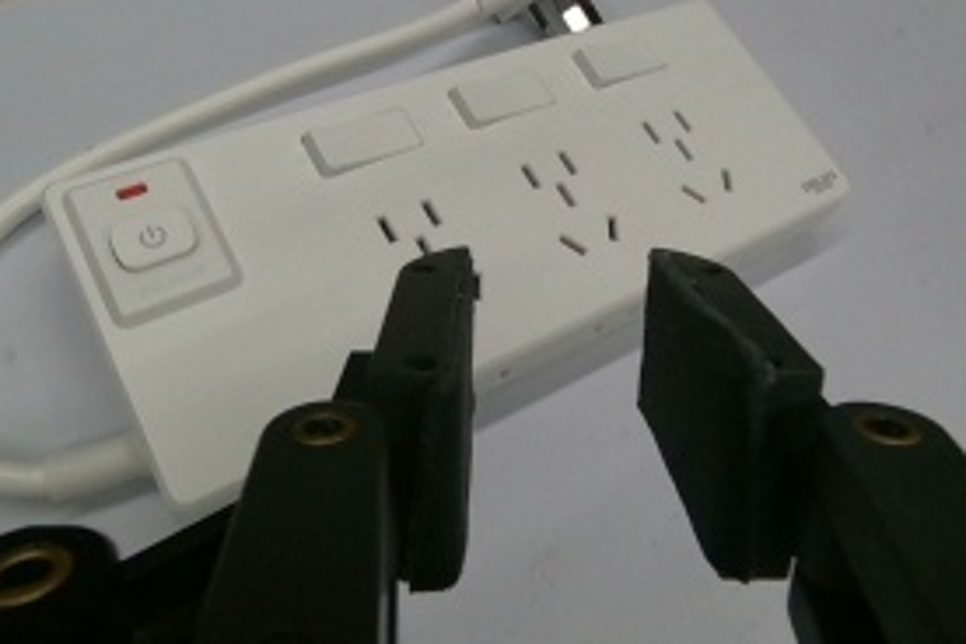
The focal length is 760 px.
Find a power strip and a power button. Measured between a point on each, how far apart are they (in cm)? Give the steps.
Power strip: pixel (614, 141), depth ≈ 22.1 cm
Power button: pixel (155, 236), depth ≈ 17.4 cm
Offset across the image ≈ 11.6 cm
Depth offset = 22.1 - 17.4 = 4.7 cm
Distance = sqrt(offset across the image^2 + depth offset^2) = sqrt(11.6^2 + 4.7^2) = 12.5 cm
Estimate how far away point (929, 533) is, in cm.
6.1
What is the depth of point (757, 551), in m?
0.083
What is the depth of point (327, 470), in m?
0.068
